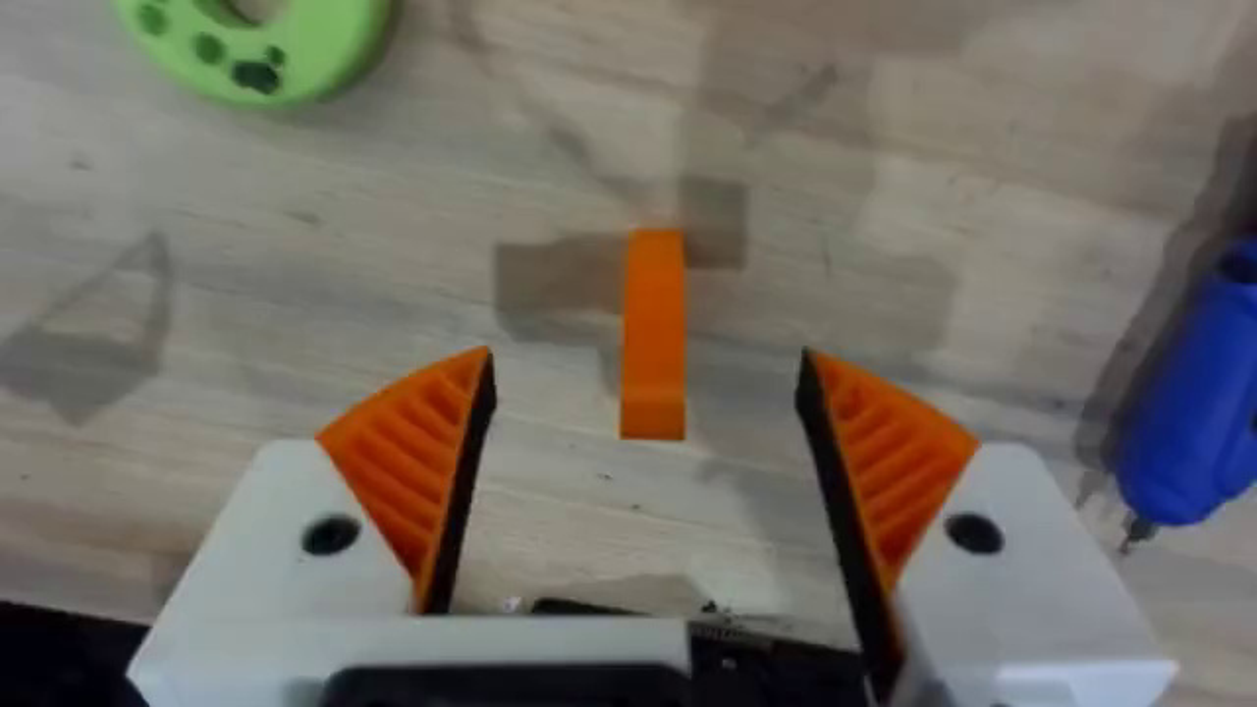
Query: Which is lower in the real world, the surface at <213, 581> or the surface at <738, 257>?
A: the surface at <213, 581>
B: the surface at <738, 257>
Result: B
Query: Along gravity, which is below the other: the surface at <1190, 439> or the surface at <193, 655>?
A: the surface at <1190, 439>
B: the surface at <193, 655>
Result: A
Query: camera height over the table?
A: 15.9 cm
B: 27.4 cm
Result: B
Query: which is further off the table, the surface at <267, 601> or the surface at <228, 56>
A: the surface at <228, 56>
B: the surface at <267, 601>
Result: B
